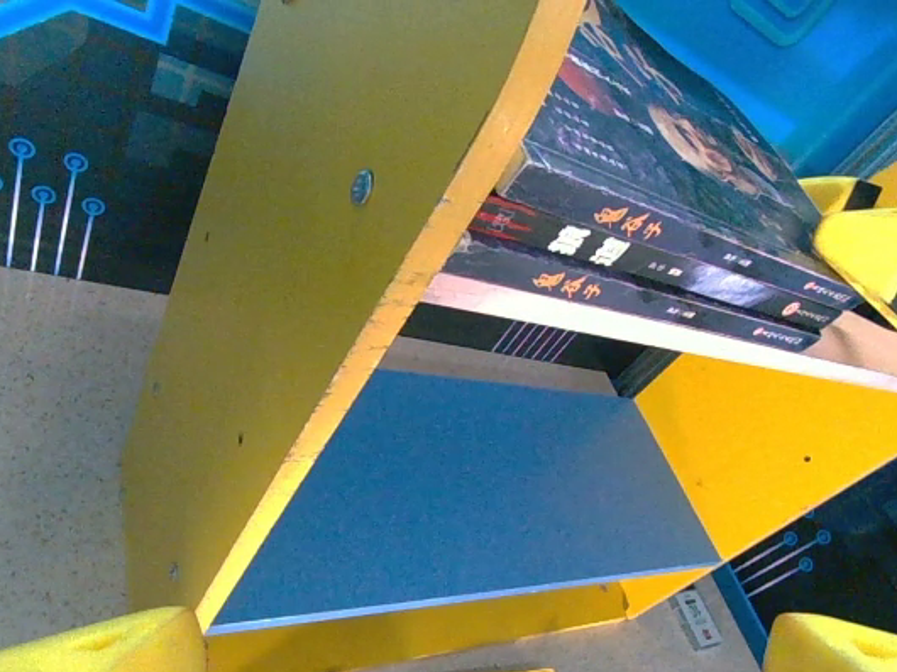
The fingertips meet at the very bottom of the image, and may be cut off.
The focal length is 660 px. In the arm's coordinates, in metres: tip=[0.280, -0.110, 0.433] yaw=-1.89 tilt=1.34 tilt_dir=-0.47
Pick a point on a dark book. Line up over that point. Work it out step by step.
Dark book: at (637, 153)
Going straight down, the gripper lands: below the image
Error right in the image: about 0.041 m
Error up in the image: about 0.172 m
Image right, in the arm's axes = (cos(yaw), sin(yaw)) = (cos(-1.89), sin(-1.89)) = (-0.314, -0.949)
Image up, in the arm's axes = (-sin(yaw), cos(yaw)) = (0.949, -0.314)
Move = error right * image right + error up * image up = 0.041 * (-0.314, -0.949) + 0.172 * (0.949, -0.314) = (0.150, -0.093) m
Goal = tip + move = (0.280, -0.110) + (0.150, -0.093) = (0.430, -0.203) m
Length of the move = sqrt(0.150^2 + (-0.093)^2) = 0.176 m
Already lined up (within 0.02 m)? 0.176 >= 0.02, so no
